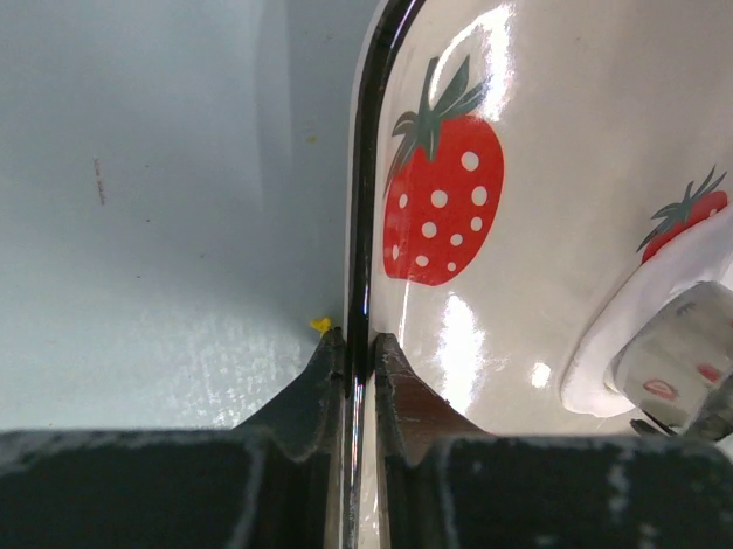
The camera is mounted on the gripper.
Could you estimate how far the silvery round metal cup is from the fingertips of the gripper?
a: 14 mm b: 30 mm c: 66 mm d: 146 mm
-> d
